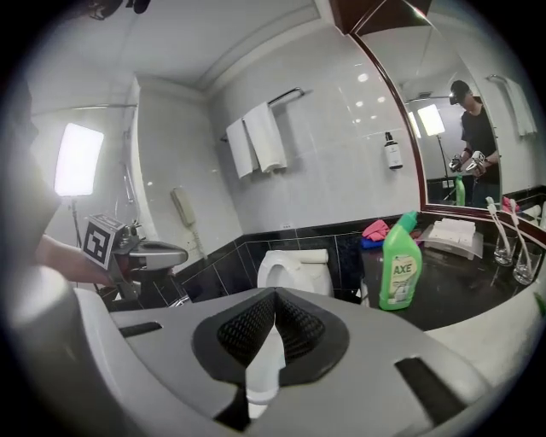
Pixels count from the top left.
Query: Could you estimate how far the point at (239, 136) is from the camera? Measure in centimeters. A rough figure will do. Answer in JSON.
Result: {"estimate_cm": 69}
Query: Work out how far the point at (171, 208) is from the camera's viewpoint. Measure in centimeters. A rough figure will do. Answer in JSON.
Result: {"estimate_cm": 59}
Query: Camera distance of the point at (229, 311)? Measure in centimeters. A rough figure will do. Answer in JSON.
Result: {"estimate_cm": 6}
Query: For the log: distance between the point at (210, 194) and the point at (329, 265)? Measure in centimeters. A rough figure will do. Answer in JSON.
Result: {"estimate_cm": 92}
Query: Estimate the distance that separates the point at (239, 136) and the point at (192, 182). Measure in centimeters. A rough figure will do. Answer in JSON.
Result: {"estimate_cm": 41}
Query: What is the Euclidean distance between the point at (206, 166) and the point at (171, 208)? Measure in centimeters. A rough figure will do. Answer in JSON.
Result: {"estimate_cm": 40}
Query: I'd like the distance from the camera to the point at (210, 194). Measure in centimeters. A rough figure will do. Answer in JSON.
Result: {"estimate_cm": 83}
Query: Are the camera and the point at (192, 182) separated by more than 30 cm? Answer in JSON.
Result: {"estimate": true}
